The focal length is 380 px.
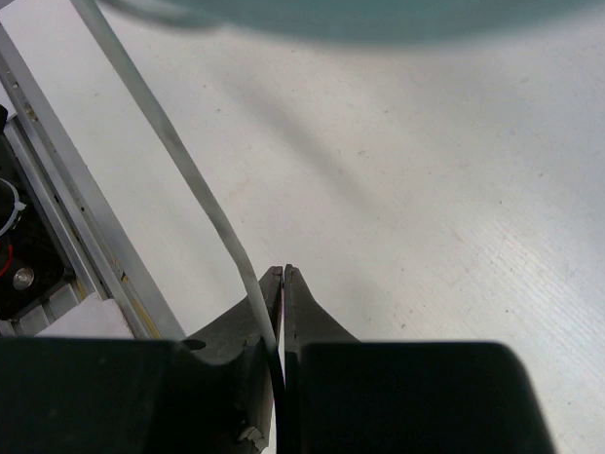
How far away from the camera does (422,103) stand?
0.33 metres

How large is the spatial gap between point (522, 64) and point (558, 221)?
0.474 ft

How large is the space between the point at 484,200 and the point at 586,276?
85 millimetres

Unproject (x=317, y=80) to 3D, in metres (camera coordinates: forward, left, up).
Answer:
(0.358, -0.014, 0.136)

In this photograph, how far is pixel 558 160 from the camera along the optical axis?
0.30 meters

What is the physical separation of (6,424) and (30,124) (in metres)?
0.49

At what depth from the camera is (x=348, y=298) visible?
0.28 m

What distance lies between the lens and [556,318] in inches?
10.16

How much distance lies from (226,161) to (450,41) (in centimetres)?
23.1

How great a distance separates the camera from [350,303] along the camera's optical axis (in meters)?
0.28

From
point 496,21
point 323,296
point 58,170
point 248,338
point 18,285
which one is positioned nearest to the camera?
point 248,338

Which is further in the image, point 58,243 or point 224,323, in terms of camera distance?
point 58,243

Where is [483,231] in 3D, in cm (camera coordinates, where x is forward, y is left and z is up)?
(28.6, -13.6, -0.3)

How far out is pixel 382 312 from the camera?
0.910 feet

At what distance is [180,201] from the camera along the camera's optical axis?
33.6cm

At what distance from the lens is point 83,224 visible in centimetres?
35.4

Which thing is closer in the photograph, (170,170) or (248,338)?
(248,338)

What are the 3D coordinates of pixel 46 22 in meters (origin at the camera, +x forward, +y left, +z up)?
(0.447, 0.302, 0.240)

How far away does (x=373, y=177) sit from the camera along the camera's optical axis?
1.033 feet

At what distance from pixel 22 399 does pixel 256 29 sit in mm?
421

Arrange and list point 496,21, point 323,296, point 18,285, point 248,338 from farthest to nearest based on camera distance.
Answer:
point 496,21
point 18,285
point 323,296
point 248,338

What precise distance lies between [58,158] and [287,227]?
10.42 inches

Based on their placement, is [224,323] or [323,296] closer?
[224,323]
